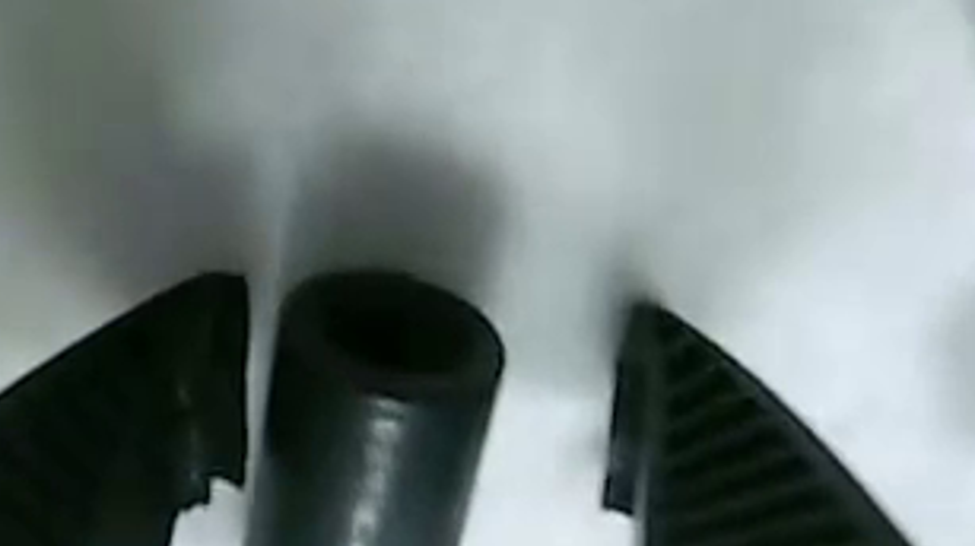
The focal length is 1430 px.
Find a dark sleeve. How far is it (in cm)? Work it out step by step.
Location: (369, 503)
Edges: (251, 483), (464, 518)
Size in pixels = √((464 − 251)² + (518 − 483)²) = 216 px
True size ≈ 1.9 cm
Distance from the camera = focal length × true size ÷ size in pixels = 1430 × 1.9 ÷ 216 = 12.6 cm
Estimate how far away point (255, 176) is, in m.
0.124
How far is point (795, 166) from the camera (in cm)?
12.1
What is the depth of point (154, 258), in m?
0.129
